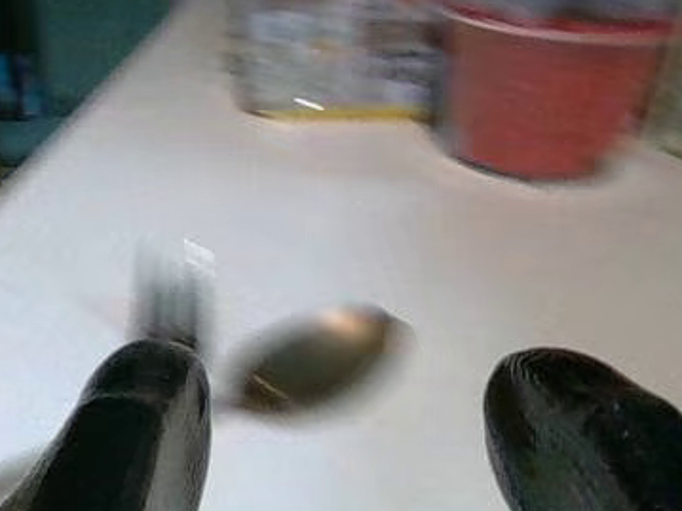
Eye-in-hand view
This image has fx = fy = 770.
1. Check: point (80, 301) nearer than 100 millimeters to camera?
No
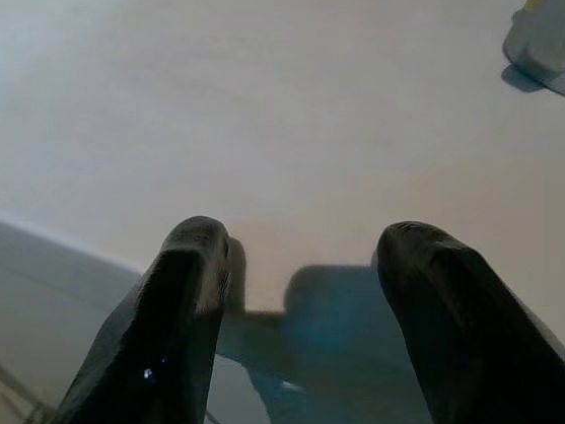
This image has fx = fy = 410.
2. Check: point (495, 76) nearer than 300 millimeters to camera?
Yes
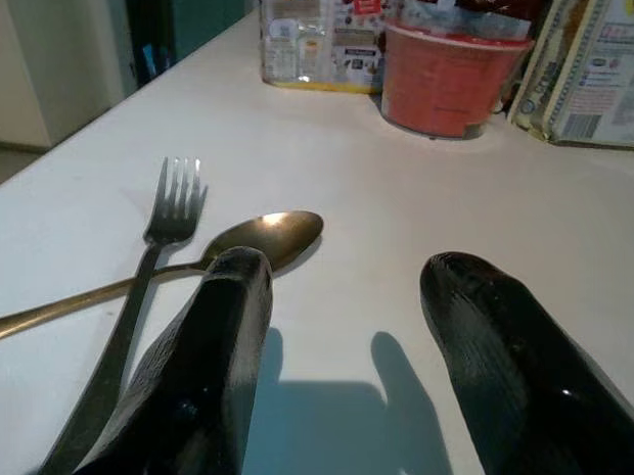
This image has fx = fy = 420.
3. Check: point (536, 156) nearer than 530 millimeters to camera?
Yes
